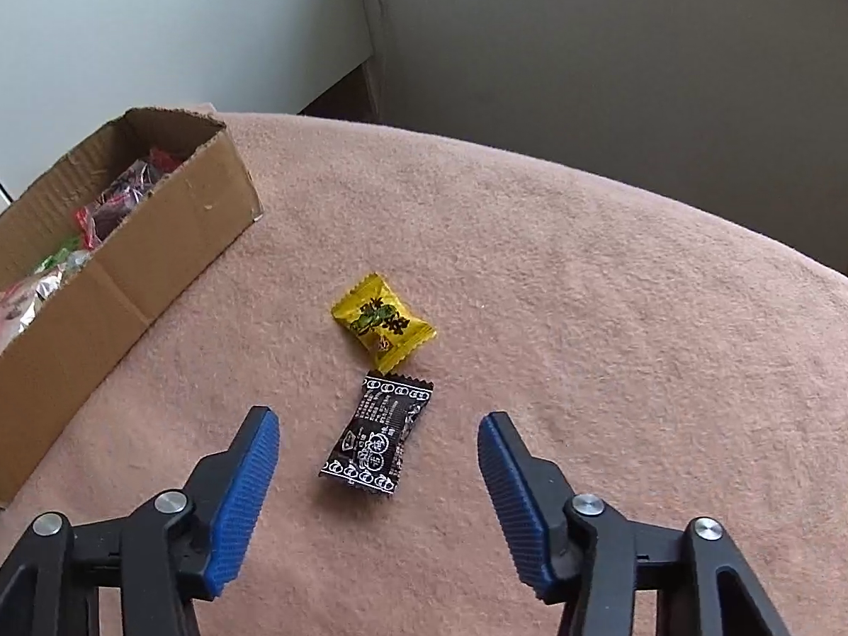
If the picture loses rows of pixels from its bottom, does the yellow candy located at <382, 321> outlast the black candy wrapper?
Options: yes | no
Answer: yes
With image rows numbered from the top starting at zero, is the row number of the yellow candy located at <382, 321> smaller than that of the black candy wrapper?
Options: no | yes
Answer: yes
